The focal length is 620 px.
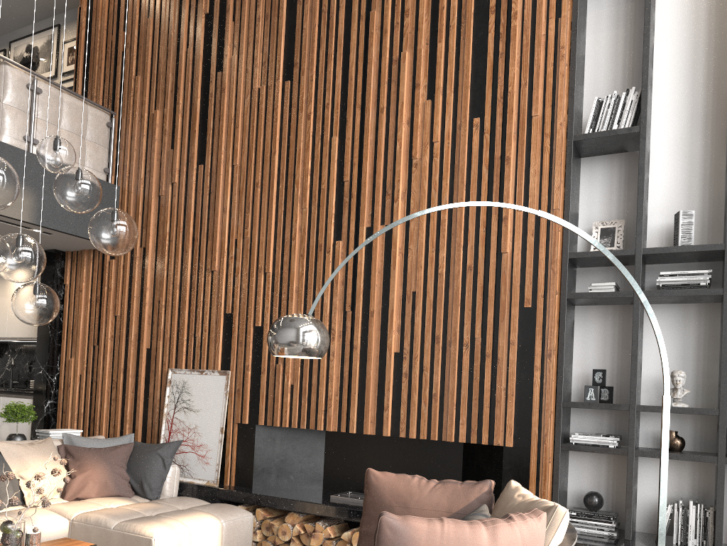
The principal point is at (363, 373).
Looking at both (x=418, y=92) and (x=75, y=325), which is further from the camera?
(x=75, y=325)

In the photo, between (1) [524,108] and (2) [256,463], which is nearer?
(1) [524,108]

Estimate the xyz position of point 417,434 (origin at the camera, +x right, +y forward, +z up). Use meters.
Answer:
(0.40, 4.59, -0.45)

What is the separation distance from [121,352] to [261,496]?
222 centimetres

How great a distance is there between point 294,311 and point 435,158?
1637 mm

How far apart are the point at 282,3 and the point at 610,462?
4.60 meters

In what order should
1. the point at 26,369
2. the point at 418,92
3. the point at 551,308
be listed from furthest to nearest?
the point at 26,369, the point at 418,92, the point at 551,308

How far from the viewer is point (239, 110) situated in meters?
5.50

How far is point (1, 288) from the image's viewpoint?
23.6 feet

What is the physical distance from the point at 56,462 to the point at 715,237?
5061 millimetres

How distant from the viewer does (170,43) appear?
595 cm

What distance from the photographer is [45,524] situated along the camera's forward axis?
419cm

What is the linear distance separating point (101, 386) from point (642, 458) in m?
4.96

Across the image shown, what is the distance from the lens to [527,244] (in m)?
4.25

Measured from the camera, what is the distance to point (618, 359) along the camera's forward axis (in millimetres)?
4409

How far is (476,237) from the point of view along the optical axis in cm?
444

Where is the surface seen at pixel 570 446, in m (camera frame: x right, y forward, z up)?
(1.40, 4.21, -0.49)

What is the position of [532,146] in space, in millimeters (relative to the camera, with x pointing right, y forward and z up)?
(1162, 4264, 1564)

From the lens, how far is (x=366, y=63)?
4939 millimetres

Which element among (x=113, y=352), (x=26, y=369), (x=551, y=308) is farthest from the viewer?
(x=26, y=369)

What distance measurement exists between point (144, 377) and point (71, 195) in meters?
2.96

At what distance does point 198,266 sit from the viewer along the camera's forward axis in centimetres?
568
